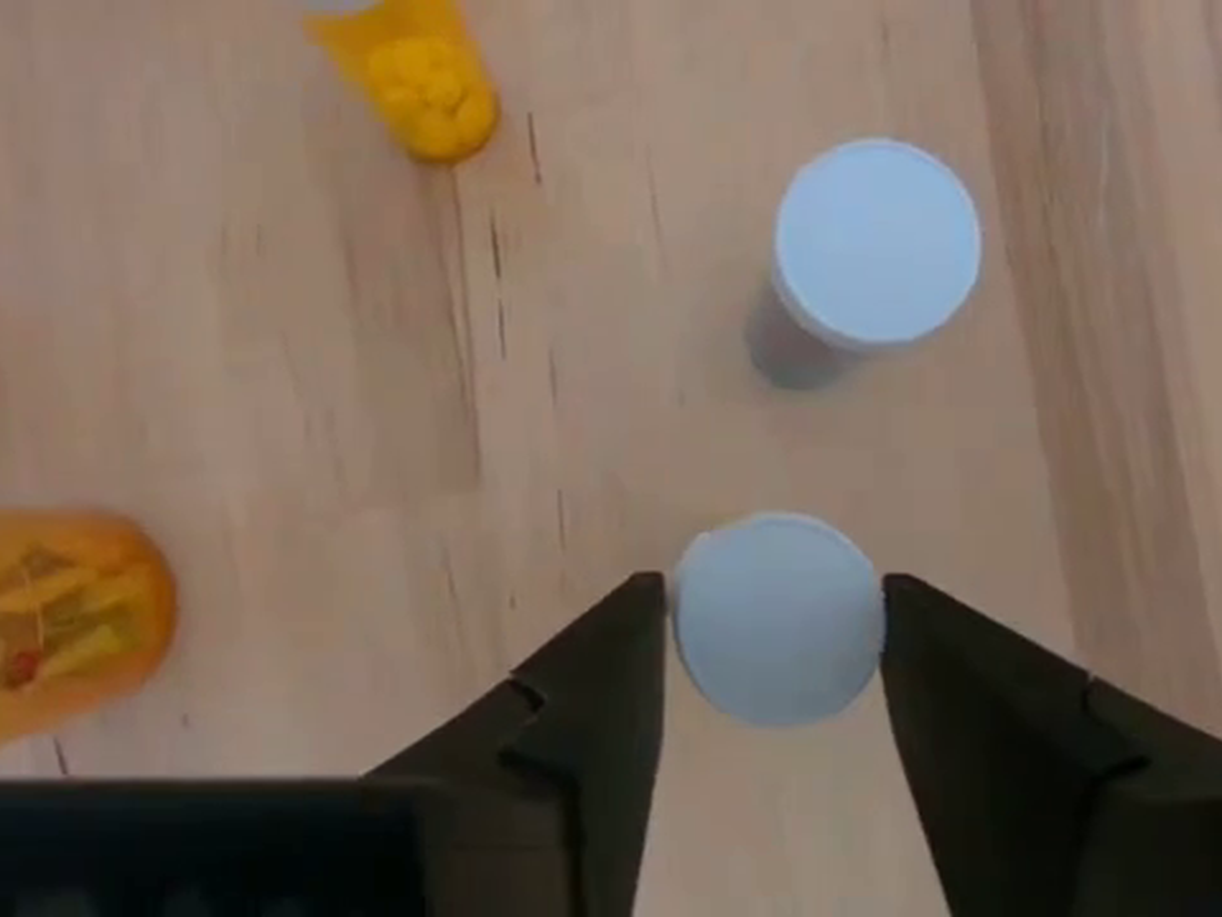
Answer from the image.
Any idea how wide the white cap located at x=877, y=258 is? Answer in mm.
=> It measures about 25 mm.
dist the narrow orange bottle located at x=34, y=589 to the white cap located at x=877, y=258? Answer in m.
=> Best guess: 0.139 m.
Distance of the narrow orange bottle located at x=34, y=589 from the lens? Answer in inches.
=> Close to 5.1 in.
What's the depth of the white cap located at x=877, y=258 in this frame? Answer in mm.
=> Estimated at 103 mm.
